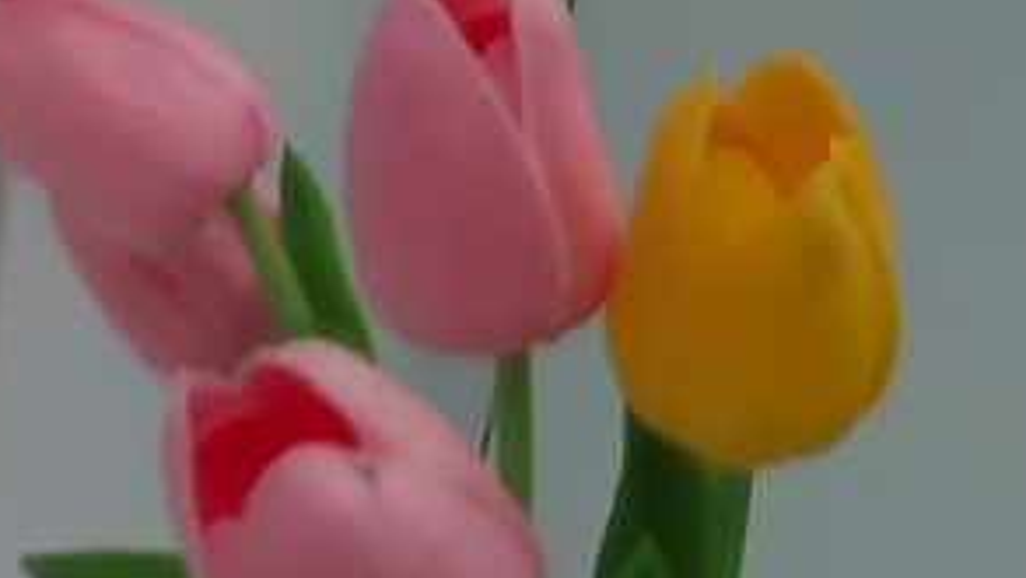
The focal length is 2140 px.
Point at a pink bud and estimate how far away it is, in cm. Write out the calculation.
Position in the image: (488, 225)
Endpoints: (348, 179), (595, 129)
Apparent size = √((595 − 348)² + (179 − 129)²) = 252 px
True size ≈ 3.0 cm
Distance = focal length × true size / apparent size = 2140 × 3.0 / 252 = 25.5 cm
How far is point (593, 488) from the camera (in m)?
1.08
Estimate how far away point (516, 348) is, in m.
0.26
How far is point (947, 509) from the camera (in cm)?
99.8
